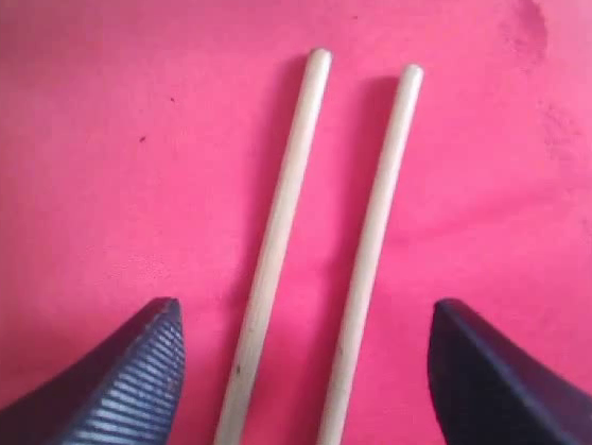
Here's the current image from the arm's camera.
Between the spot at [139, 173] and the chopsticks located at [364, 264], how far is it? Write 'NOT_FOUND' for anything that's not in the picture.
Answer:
6.8 centimeters
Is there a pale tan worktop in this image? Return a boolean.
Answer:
false
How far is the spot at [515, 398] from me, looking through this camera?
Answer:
8.0 centimeters
